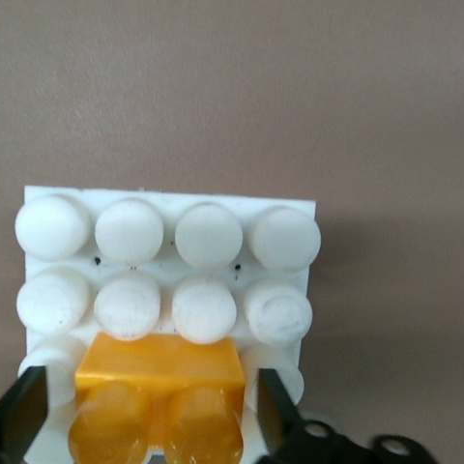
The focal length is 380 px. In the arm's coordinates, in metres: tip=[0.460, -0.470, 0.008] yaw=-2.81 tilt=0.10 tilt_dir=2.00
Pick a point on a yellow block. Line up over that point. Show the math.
Yellow block: pixel (161, 391)
Spot straight below the gripper: (153, 377)
Error right in the image ≈ 0.005 m
Error up in the image ≈ 0.009 m (measured parallel to the ground, though from here the point appears below the landing spot)
Image right, in the arm's axes = (cos(yaw), sin(yaw)) = (cos(-2.81), sin(-2.81)) = (-0.946, -0.326)
Image up, in the arm's axes = (-sin(yaw), cos(yaw)) = (0.326, -0.946)
Move = error right × image right + error up × image up = 0.005 × (-0.946, -0.326) + 0.009 × (0.326, -0.946) = (-0.002, -0.010) m
Goal = tip + move = (0.460, -0.470) + (-0.002, -0.010) = (0.458, -0.480) m
Length of the move = √((-0.002)² + (-0.010)²) = 0.010 m
Lined up already (within 0.02 m)? 0.010 < 0.02, so yes
